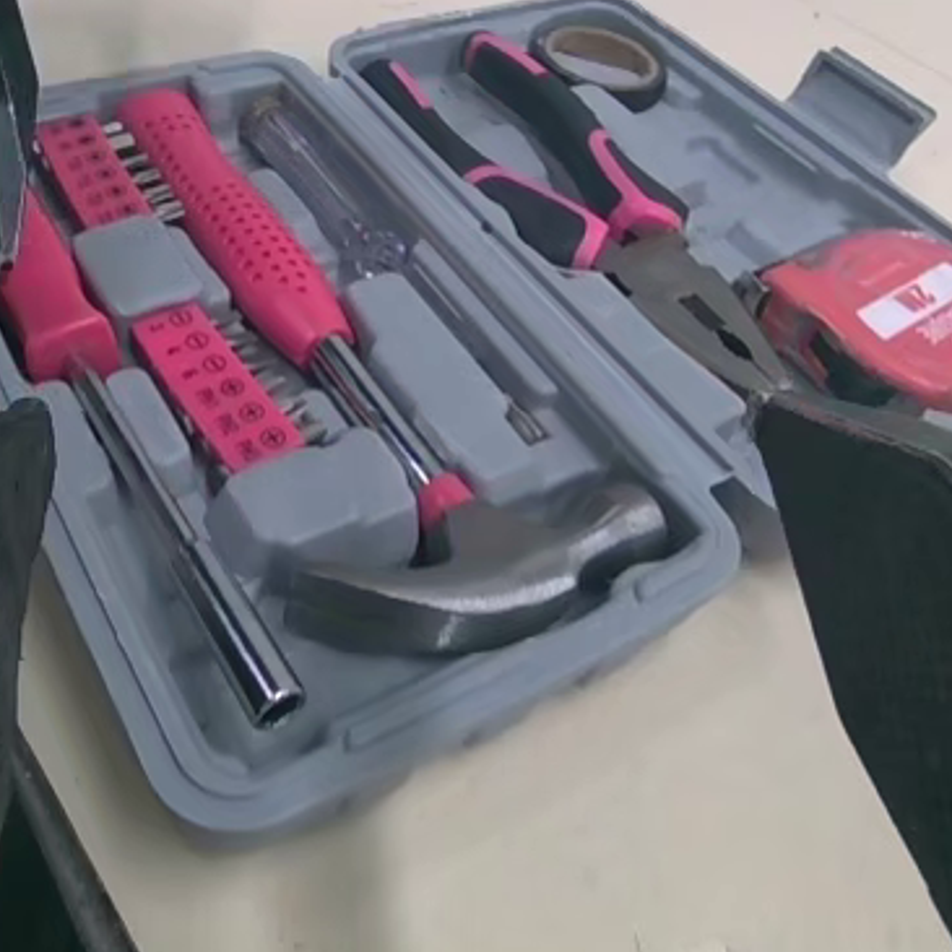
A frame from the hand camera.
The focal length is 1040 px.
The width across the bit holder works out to 1.8 cm.
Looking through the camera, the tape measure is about 24.0 cm away.
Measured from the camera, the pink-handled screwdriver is 21.8 cm away.
